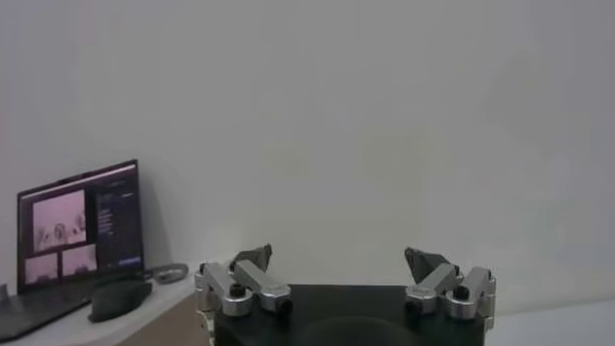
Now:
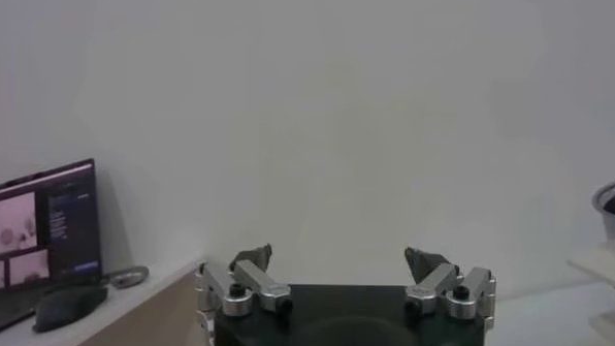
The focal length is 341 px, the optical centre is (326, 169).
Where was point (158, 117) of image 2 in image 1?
[197, 120]
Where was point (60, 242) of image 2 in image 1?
[106, 237]
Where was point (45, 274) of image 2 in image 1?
[93, 267]
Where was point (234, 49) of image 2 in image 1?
[271, 54]
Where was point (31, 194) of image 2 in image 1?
[81, 192]
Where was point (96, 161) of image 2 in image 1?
[139, 162]
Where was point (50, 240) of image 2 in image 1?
[97, 235]
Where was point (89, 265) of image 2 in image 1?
[132, 260]
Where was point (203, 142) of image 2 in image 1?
[240, 144]
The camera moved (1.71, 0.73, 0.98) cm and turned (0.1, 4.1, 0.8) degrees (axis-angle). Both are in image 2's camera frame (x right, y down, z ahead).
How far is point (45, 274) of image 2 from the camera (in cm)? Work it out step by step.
Same point in image 1: (93, 267)
Lens distortion: small
Without the rotation = (93, 267) rotated by (-0.1, -4.1, -0.8) degrees = (57, 277)
Parallax in x = 57 - 45 = 12 px
Pixels from centre = 57 - 326 = -269 px
Depth = (focal length * move right - pixels from centre * move ahead) / parallax = (341 * 1.71 - (-269) * 0.98) / 12 = (583.11 - (-263.62)) / 12 = 846.73 / 12 = 70.6 cm
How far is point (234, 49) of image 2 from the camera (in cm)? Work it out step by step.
Same point in image 1: (271, 54)
Lens distortion: small
Without the rotation = (271, 54) rotated by (-0.1, -4.1, -0.8) degrees = (244, 54)
Parallax in x = 244 - 234 = 10 px
Pixels from centre = 244 - 326 = -82 px
Depth = (focal length * move right - pixels from centre * move ahead) / parallax = (341 * 1.71 - (-82) * 0.98) / 10 = (583.11 - (-80.36)) / 10 = 663.47 / 10 = 66.3 cm
